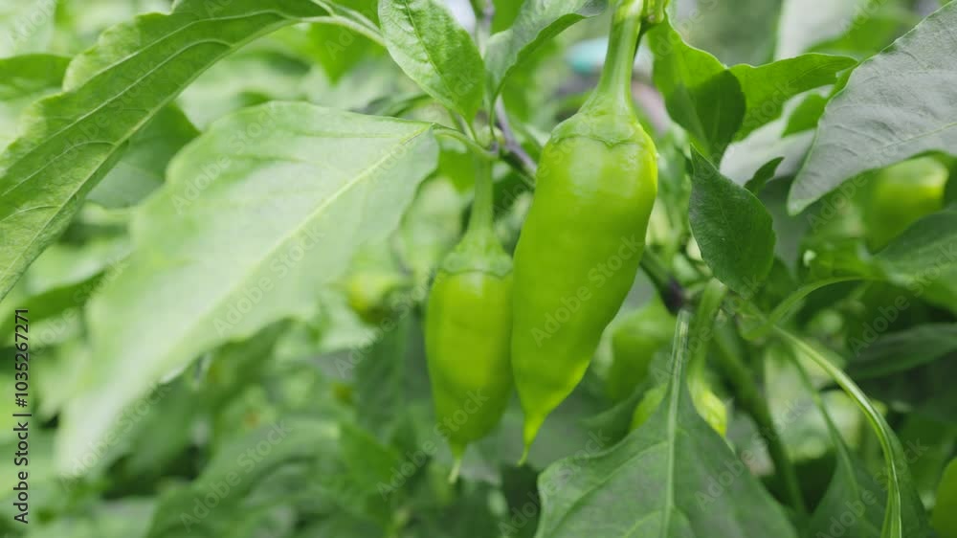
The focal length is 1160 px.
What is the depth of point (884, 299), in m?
0.355
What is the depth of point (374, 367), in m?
0.418
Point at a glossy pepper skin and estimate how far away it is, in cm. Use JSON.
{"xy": [581, 235], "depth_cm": 26.2}
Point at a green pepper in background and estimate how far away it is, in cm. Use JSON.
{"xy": [471, 329], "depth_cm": 29.3}
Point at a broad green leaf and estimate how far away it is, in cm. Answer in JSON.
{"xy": [242, 244], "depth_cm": 23.4}
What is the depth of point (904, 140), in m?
0.247
